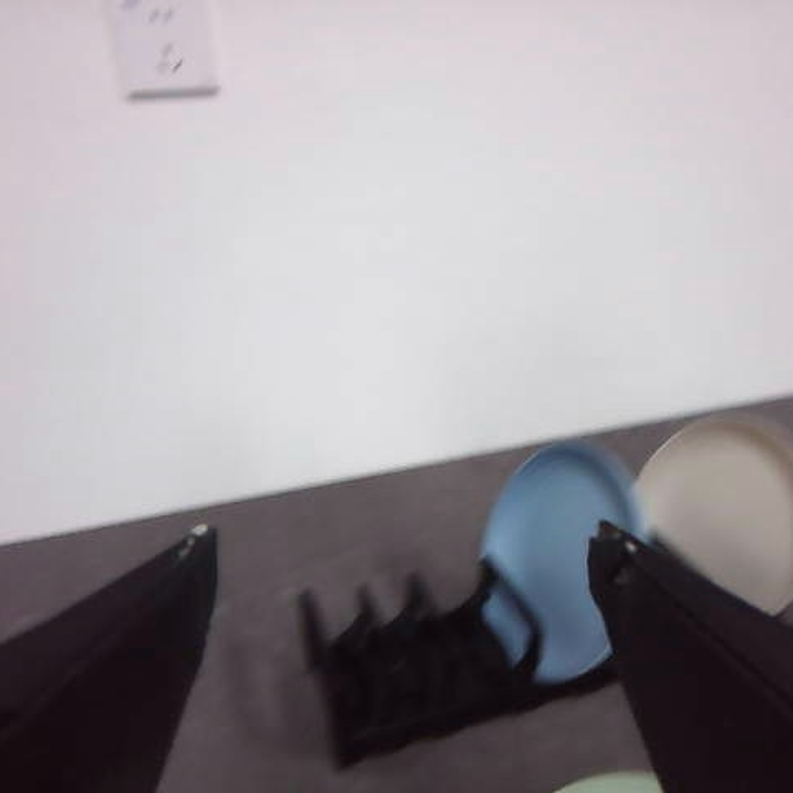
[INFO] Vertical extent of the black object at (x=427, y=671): 6.4 centimetres
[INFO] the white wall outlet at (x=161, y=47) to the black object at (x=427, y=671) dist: 62.7 centimetres
